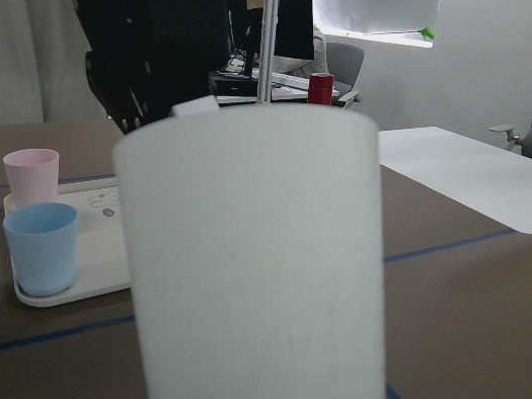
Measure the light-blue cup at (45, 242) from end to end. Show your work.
True size ≈ 9.9 cm
Edge pixels: (36, 204), (57, 291)
Apparent size = √((57 - 36)² + (291 - 204)²) = 89 px
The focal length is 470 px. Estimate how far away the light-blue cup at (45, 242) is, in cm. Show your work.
Depth = focal length · true size / apparent size = 470 · 9.9 / 89 = 52.3 cm
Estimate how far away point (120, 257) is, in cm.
59.4
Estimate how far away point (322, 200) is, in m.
0.135
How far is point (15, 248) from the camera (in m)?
0.482
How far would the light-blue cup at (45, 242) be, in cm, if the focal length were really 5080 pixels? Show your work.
Depth = focal length · true size / apparent size = 5080 · 9.9 / 89 = 565.1 cm
